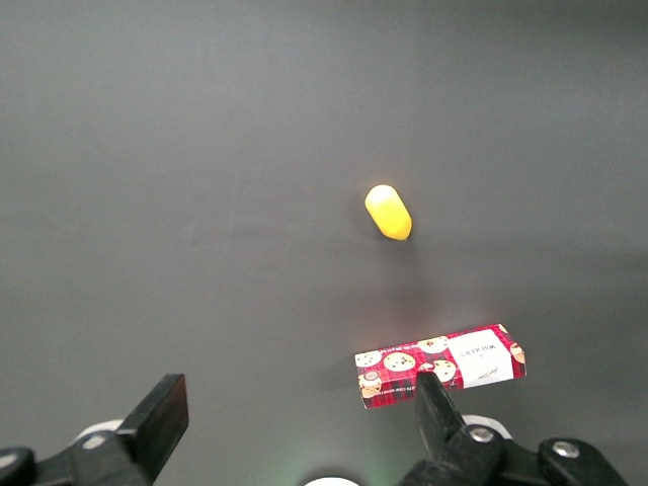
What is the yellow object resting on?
A plain grey surface.
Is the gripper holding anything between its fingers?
No, the gripper is open with nothing held between its fingers.
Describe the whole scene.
A small yellow object with rounded ends and a red checked box with cartoon faces and a white label lie on a plain grey surface. Two black gripper fingers reach in from the bottom of the view, and the right one overlaps the box in the image.
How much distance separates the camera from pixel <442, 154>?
0.562m from the camera.
